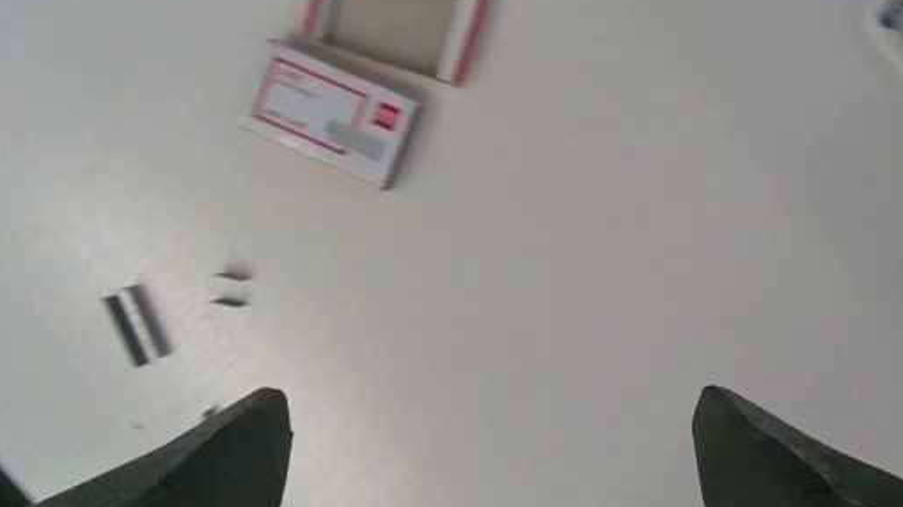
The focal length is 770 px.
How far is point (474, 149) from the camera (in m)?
0.323
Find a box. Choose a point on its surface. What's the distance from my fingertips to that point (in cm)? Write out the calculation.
Where the fingertips would meet: pixel (490, 404), depth: about 14.9 cm
Box: pixel (329, 112), depth: about 31.5 cm
Forward = object depth - fingertip depth = 31.5 - 14.9 = 16.6 cm
Right of the fingertips: about -6.9 cm
Down from the fingertips: about -10.1 cm
Straight-line distance = sqrt(forward^2 + right^2 + down^2) = sqrt(16.6^2 + (-6.9)^2 + (-10.1)^2) = 20.6 cm
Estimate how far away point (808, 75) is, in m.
0.306
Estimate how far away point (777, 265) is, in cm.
31.8
